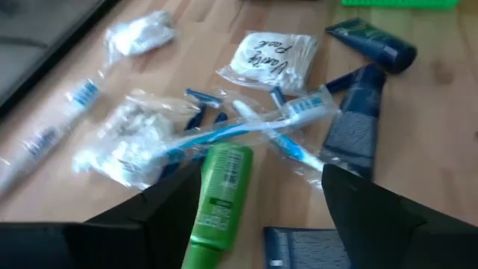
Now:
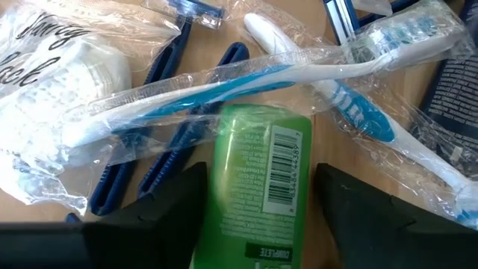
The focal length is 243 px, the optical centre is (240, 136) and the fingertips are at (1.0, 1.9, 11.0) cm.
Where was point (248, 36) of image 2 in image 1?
[233, 111]
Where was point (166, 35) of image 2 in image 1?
[193, 112]
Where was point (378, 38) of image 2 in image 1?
[290, 108]
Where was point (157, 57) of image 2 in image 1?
[188, 122]
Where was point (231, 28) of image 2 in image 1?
[225, 107]
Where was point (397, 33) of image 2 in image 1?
[300, 105]
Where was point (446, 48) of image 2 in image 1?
[328, 112]
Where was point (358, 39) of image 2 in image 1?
[282, 109]
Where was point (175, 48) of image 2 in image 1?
[197, 118]
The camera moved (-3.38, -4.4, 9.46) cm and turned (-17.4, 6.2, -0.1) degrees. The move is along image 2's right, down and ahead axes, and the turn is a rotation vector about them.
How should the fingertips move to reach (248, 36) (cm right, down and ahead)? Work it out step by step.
Match in image 1: (233, 111)
Lens distortion: small
Corrected for the turn = (233, 111) rotated by (17.4, -6.2, 0.1) degrees = (205, 31)
Shift in x = 205 - 248 = -43 px
Pixels from centre = 205 - 240 = -35 px
Depth = (focal length * move right - pixels from centre * move ahead) / shift = (243 * (-3.38) - (-35) * 9.46) / (-43) = (-821.34 - (-331.1)) / (-43) = -490.24 / (-43) = 11.4 cm
Right of the camera = (x - centre x) * depth / focal length = (248 - 240) * 11.4 / 243 = 0.4 cm
Down from the camera = (y - centre y) * depth / focal length = (36 - 136) * 11.4 / 243 = -4.7 cm
Offset = (right, down, depth) - fingertips = (0.4, -4.7, 11.4) - (1.0, 1.9, 11.0) = (-0.6, -6.6, 0.4) cm
If I closed now, would that point be between the fingertips? no
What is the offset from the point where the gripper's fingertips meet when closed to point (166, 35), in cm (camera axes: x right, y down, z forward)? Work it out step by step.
Match in image 1: (193, 112)
Lens distortion: small
Corrected for the turn = (193, 112) rotated by (17.4, -6.2, 0.1) degrees = (160, 31)
Shift in x = 160 - 166 = -6 px, too small to triangulate
Depth ~ 11.2 cm
Right of the camera = (x - centre x) * depth / focal length = (166 - 240) * 11.2 / 243 = -3.4 cm
Down from the camera = (y - centre y) * depth / focal length = (35 - 136) * 11.2 / 243 = -4.7 cm
Offset = (right, down, depth) - fingertips = (-3.4, -4.7, 11.2) - (1.0, 1.9, 11.0) = (-4.4, -6.6, 0.2) cm
If I closed now, would that point be between the fingertips? no
